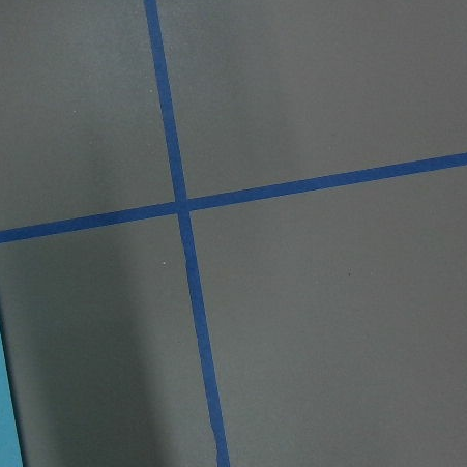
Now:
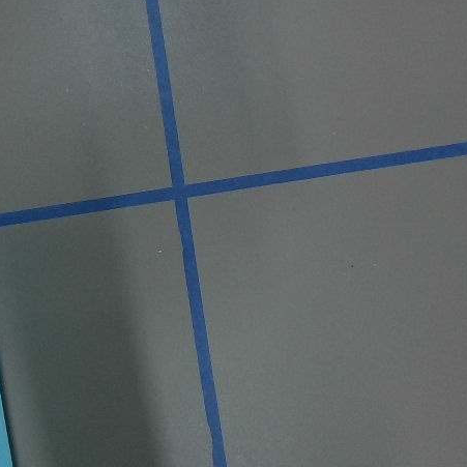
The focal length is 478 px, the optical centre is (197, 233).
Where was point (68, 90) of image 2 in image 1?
[75, 111]
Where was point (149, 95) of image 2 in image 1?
[152, 114]
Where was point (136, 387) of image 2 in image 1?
[142, 395]
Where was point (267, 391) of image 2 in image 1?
[269, 398]
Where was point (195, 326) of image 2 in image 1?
[198, 335]
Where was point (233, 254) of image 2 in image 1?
[234, 265]
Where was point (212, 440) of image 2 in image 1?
[217, 446]
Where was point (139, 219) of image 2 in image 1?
[143, 232]
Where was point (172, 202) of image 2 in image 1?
[175, 216]
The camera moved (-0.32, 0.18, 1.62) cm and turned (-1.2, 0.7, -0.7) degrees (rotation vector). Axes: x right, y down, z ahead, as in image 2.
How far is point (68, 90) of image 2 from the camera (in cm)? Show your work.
In image 1: (75, 111)
Lens distortion: small
Corrected for the turn = (75, 111) rotated by (1.2, -0.7, 0.7) degrees = (70, 98)
Shift in y = 98 − 90 = 8 px, too small to triangulate
Depth ≈ 38.4 cm
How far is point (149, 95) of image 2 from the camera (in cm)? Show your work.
In image 1: (152, 114)
Lens distortion: small
Corrected for the turn = (152, 114) rotated by (1.2, -0.7, 0.7) degrees = (147, 103)
Shift in y = 103 − 95 = 8 px, too small to triangulate
Depth ≈ 38.4 cm
